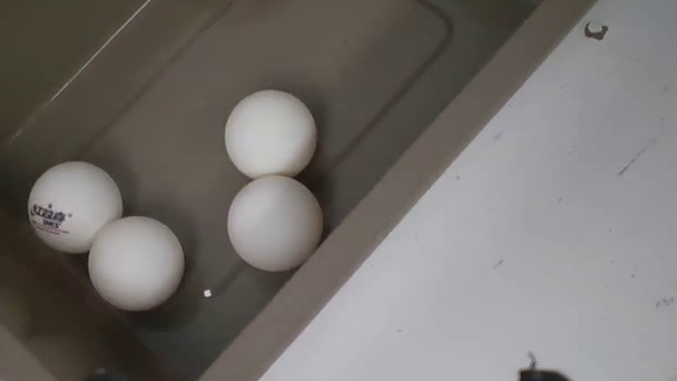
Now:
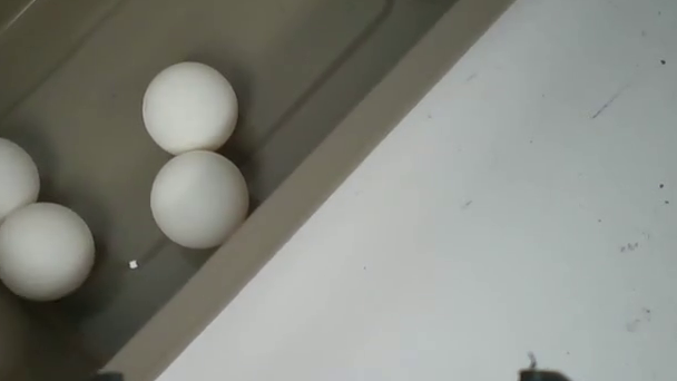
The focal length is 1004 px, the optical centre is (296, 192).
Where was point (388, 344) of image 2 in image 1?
[459, 365]
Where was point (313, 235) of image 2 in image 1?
[381, 260]
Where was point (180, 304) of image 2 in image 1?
[259, 321]
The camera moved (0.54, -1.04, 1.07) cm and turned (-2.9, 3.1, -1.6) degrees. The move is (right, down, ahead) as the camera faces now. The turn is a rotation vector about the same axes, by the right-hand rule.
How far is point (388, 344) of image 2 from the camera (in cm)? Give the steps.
Match in image 1: (459, 365)
Lens distortion: small
Without the rotation = (459, 365) rotated by (2.9, -3.1, 1.6) degrees = (399, 316)
Parallax in y = 316 - 344 = -28 px
Pixels from centre = 316 - 192 = 124 px
Depth = (focal length * move down - pixels from centre * move ahead) / parallax = (1004 * (-1.04) - 124 * 1.07) / (-28) = (-1044.16 - 132.68) / (-28) = -1176.84 / (-28) = 42.0 cm
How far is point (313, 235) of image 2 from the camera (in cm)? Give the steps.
Match in image 1: (381, 260)
Lens distortion: small
Without the rotation = (381, 260) rotated by (2.9, -3.1, 1.6) degrees = (325, 211)
Parallax in y = 211 - 235 = -24 px
Pixels from centre = 211 - 192 = 19 px
Depth = (focal length * move down - pixels from centre * move ahead) / parallax = (1004 * (-1.04) - 19 * 1.07) / (-24) = (-1044.16 - 20.33) / (-24) = -1064.49 / (-24) = 44.4 cm
